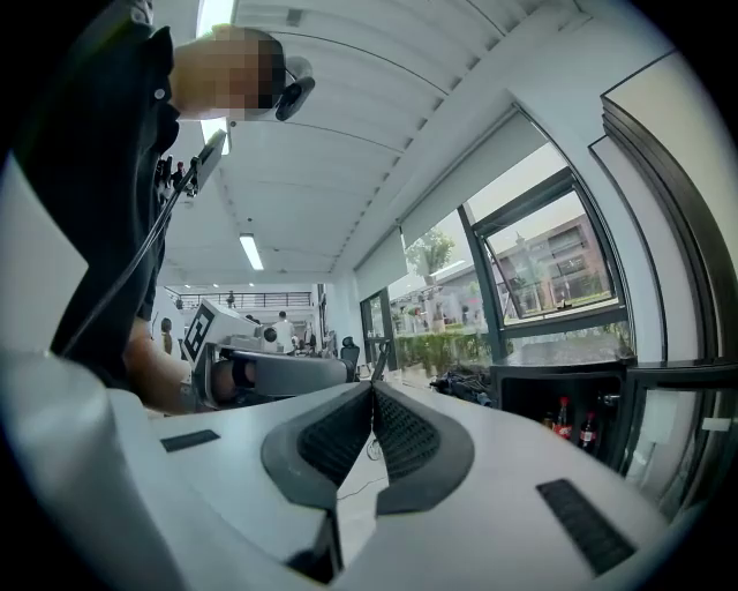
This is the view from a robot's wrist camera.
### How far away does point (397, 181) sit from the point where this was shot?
It's 65.7 in away.

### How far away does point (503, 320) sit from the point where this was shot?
It's 43.7 in away.

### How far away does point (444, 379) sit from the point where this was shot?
It's 56.1 in away.

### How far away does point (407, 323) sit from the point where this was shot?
It's 89.3 in away.

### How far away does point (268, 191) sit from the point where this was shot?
It's 65.9 in away.

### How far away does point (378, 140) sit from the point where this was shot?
It's 51.8 in away.

